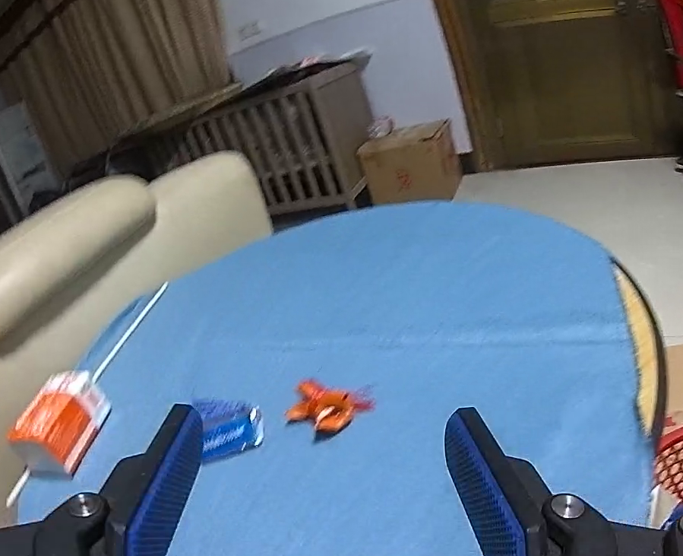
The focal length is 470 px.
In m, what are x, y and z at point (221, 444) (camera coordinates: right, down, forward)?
(-0.126, 0.176, 0.458)

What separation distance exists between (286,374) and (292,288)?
0.22m

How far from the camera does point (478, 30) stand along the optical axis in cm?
230.2

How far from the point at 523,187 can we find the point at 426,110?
749mm

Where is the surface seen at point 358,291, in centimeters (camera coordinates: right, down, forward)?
(2.6, 2.0, 68.1)

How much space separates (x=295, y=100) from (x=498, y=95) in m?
1.21

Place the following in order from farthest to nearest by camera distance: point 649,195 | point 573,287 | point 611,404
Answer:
1. point 649,195
2. point 573,287
3. point 611,404

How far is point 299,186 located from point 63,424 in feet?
6.93

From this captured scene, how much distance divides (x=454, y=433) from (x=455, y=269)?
0.56m

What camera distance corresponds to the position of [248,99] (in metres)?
2.26

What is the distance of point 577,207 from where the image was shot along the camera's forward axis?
2.04 metres

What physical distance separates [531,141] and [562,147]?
19.7 centimetres

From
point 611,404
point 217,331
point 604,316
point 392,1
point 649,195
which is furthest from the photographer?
point 392,1

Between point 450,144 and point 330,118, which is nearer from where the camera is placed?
point 330,118

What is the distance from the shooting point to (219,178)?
1.13 m

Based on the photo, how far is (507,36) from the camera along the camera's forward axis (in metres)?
2.27

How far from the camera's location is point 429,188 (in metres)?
2.45

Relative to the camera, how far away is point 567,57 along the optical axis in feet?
7.20

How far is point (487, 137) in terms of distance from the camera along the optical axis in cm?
262.0

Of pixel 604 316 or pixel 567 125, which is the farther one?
pixel 567 125

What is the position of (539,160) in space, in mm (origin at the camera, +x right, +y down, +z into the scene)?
(1213, -719, 2603)

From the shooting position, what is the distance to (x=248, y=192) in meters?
1.21

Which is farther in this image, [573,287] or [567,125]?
[567,125]
